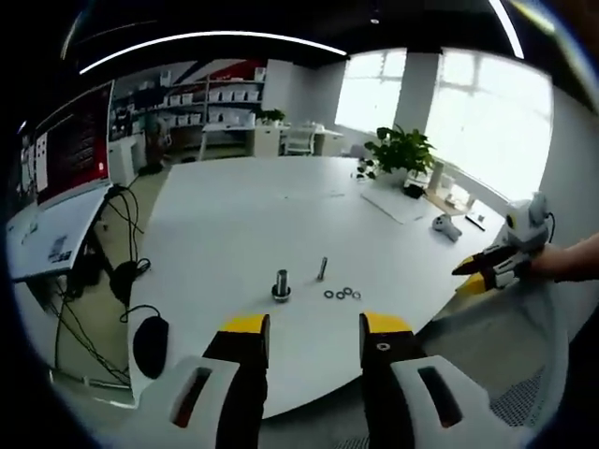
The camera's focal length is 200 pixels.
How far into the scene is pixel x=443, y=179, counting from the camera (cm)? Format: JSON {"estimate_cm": 137.3}
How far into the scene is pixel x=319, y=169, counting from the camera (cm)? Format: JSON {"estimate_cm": 110.3}
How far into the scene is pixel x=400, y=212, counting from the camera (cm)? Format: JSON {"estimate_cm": 77.7}
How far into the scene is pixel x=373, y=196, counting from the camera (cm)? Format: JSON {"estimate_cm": 87.0}
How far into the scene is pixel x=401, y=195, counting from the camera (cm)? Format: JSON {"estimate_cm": 97.1}
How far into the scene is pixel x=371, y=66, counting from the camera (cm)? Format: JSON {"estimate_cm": 332.9}
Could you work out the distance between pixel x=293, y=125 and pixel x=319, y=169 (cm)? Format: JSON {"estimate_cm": 292.4}
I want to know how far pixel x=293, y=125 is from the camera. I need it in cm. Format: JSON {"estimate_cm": 349.3}
